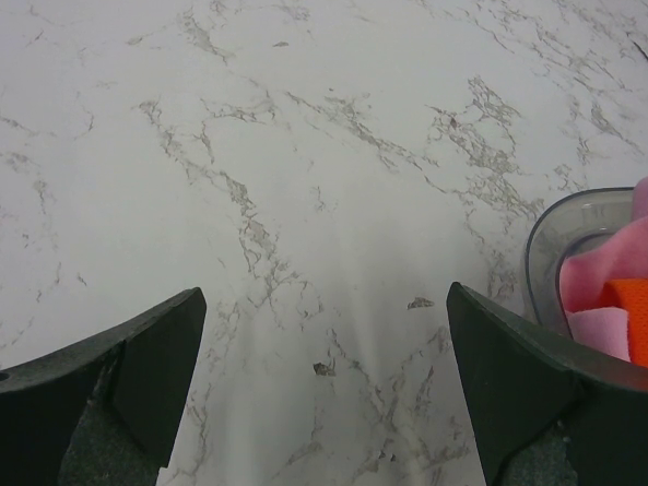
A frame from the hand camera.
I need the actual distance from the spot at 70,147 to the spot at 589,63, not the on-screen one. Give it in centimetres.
38.8 cm

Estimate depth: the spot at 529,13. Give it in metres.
0.368 m

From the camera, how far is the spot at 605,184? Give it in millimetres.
275 mm

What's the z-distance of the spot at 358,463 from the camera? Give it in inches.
7.4 in

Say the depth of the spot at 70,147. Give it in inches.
10.7 in

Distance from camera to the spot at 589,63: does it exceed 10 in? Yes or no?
yes

